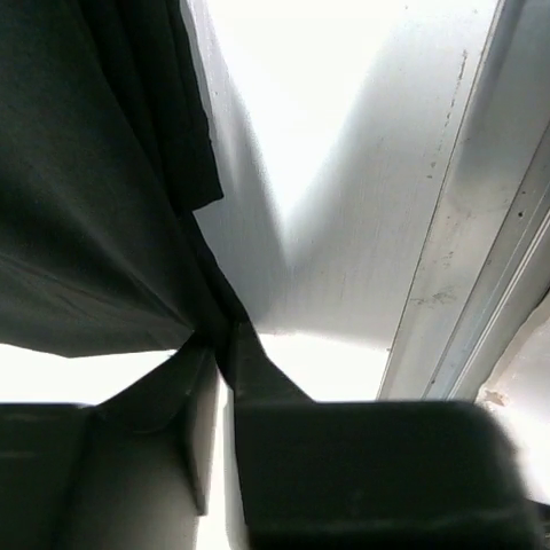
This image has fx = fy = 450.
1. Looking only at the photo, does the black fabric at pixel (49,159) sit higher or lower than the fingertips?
Higher
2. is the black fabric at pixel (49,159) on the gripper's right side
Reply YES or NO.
NO
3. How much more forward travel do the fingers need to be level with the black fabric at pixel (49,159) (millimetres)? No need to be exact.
About 8 mm
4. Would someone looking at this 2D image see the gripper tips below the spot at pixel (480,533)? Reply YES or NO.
NO
